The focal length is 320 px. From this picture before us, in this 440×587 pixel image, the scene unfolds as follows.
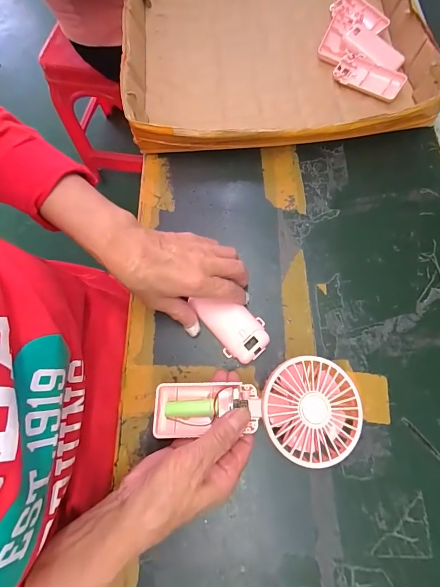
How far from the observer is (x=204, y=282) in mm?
301

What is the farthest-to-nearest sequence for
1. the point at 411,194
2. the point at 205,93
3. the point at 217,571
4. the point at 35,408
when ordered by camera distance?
the point at 205,93, the point at 411,194, the point at 217,571, the point at 35,408

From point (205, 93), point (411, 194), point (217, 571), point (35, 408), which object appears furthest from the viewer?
point (205, 93)

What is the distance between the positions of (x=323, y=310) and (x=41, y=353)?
27.0 cm

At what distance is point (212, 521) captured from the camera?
0.325 m

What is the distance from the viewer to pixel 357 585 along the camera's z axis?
30.7 centimetres

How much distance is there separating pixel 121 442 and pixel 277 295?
215mm

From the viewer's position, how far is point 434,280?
35.7cm

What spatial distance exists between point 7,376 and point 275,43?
535 millimetres

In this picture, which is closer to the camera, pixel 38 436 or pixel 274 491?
pixel 38 436

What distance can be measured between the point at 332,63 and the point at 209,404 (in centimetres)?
47.9

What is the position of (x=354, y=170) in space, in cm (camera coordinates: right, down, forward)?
(17.9, -16.6, 39.2)

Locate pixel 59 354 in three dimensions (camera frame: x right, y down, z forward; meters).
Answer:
(-0.116, 0.040, 0.253)

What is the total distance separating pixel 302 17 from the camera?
443 mm

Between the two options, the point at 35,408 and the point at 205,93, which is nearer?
the point at 35,408

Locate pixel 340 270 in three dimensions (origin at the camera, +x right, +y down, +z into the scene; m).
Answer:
(0.143, -0.033, 0.367)

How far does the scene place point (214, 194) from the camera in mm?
397

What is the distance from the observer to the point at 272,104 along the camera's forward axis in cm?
44.1

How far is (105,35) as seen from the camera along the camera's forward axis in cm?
64.0

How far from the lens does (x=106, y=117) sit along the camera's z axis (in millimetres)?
1204

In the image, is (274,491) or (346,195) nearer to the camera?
(274,491)

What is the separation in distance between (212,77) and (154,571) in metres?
0.573

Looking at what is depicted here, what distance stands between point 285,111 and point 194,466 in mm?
440
